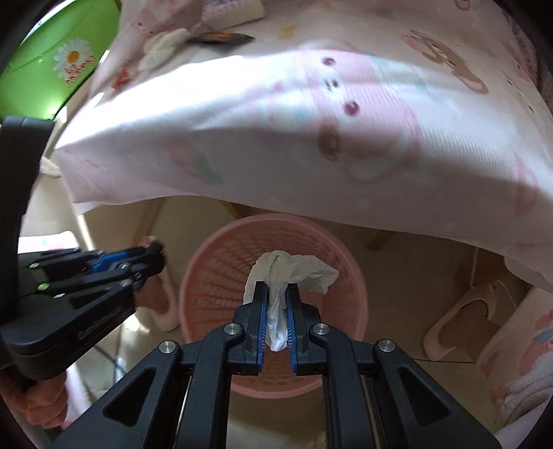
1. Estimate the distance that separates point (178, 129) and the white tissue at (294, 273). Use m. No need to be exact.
0.10
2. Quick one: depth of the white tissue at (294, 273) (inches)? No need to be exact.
5
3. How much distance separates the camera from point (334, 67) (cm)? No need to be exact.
6
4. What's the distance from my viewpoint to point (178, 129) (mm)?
76
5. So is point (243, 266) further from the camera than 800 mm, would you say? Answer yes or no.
no
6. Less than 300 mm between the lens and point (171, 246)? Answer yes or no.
no
